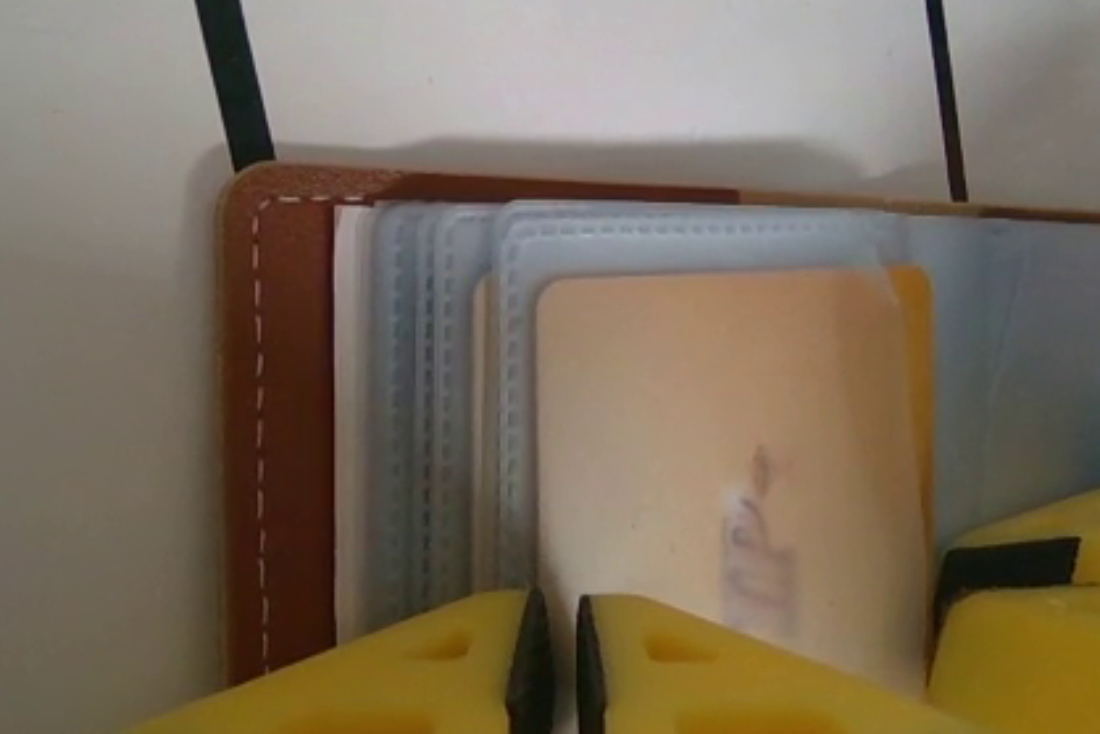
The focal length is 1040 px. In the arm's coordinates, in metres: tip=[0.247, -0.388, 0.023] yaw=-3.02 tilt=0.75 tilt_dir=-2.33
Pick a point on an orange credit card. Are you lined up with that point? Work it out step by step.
Orange credit card: at (732, 440)
Going straight down, the gripper lands at: (536, 629)
Gap right in the picture ≈ 0.024 m
Gap up in the picture ≈ 0.015 m
Picture right, in the arm's axes = (cos(yaw), sin(yaw)) = (cos(-3.02), sin(-3.02)) = (-0.993, -0.121)
Picture up, in the arm's axes = (-sin(yaw), cos(yaw)) = (0.121, -0.993)
Move = gap right × picture right + gap up × picture up = 0.024 × (-0.993, -0.121) + 0.015 × (0.121, -0.993) = (-0.022, -0.018) m
Target = tip + move = (0.247, -0.388) + (-0.022, -0.018) = (0.225, -0.406) m
Distance to move = √((-0.022)² + (-0.018)²) = 0.028 m
Lined up (within 0.02 m)? 0.028 ≥ 0.02, so no
